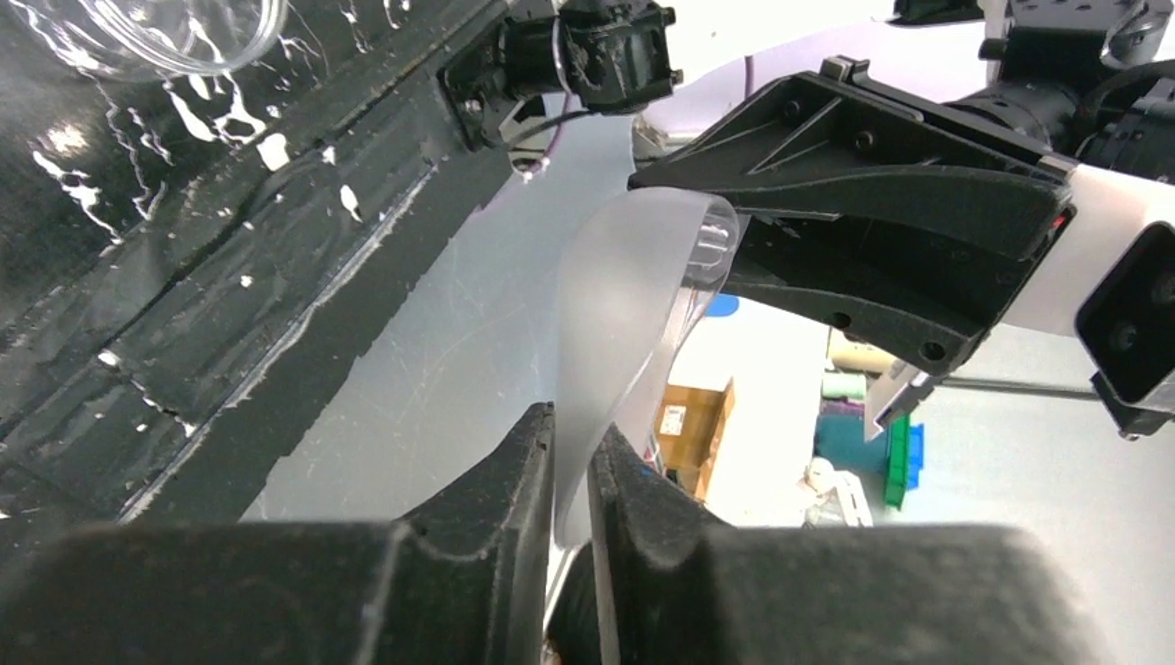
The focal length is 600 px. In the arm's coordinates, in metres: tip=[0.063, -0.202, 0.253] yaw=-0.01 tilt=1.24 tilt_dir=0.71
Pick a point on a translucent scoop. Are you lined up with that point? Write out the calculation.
Translucent scoop: at (650, 255)
Going straight down, the gripper lands at: (37, 331)
Offset right in the picture ≈ 0.009 m
Offset up in the picture ≈ 0.038 m
Picture right, in the arm's axes = (cos(yaw), sin(yaw)) = (cos(-0.01), sin(-0.01)) = (1.000, -0.010)
Picture up, in the arm's axes = (-sin(yaw), cos(yaw)) = (0.010, 1.000)
Move = offset right * picture right + offset up * picture up = 0.009 * (1.000, -0.010) + 0.038 * (0.010, 1.000) = (0.009, 0.038) m
Target = tip + move = (0.063, -0.202) + (0.009, 0.038) = (0.072, -0.164) m
Length of the move = sqrt(0.009^2 + 0.038^2) = 0.039 m
Lined up (within 0.02 m)? 0.039 >= 0.02, so no
